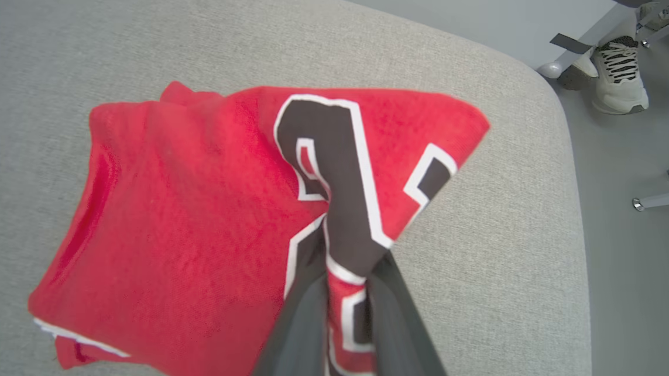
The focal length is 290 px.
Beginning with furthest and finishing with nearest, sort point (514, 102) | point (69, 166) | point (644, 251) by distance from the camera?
point (644, 251), point (514, 102), point (69, 166)

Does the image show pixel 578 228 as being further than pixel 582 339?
Yes

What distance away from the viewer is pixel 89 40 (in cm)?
23.1

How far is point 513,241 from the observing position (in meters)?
0.25

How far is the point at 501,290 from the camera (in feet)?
0.75

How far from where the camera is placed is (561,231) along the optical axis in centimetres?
26.3

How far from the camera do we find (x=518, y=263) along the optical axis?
241 mm

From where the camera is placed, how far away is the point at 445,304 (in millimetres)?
217

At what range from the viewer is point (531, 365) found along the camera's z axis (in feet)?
0.70

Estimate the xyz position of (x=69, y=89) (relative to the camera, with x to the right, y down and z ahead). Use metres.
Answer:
(-0.200, -0.075, 0.213)

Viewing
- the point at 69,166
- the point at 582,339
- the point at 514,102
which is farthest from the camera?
the point at 514,102

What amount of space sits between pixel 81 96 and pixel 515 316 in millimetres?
378

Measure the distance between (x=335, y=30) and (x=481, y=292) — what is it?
0.28m

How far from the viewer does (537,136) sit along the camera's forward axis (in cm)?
29.8

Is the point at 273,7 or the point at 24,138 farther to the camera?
the point at 273,7

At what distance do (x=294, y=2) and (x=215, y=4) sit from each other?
78mm

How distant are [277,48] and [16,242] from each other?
0.24 meters

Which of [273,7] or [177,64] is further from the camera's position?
[273,7]

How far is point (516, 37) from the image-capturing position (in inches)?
19.66

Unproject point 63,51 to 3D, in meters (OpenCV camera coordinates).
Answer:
(-0.216, -0.110, 0.223)

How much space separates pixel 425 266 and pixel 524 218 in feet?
0.37

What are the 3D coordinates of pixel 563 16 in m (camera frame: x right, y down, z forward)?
(0.364, -0.275, 0.444)
